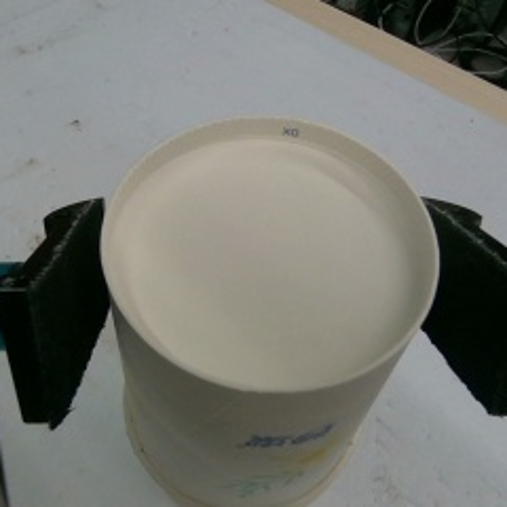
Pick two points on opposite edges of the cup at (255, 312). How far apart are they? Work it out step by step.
True span ≈ 5.5 cm
Edge pixels: (113, 312), (425, 312)
Span in pixels = 425 - 113 = 312 px
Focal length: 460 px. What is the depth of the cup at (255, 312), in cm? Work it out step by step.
Depth = focal length * true span / span in pixels = 460 * 5.5 / 312 = 8.1 cm
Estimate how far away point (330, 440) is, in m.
0.090
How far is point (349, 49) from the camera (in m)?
0.424
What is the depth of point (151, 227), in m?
0.093
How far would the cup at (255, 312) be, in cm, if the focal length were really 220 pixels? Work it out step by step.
Depth = focal length * true span / span in pixels = 220 * 5.5 / 312 = 3.9 cm
